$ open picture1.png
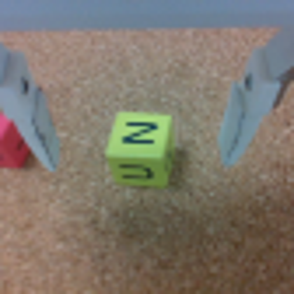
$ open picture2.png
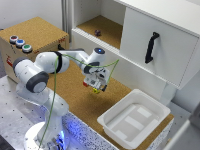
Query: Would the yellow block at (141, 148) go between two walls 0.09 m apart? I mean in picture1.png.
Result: Yes.
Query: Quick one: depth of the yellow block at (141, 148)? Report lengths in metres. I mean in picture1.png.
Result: ~0.209 m.
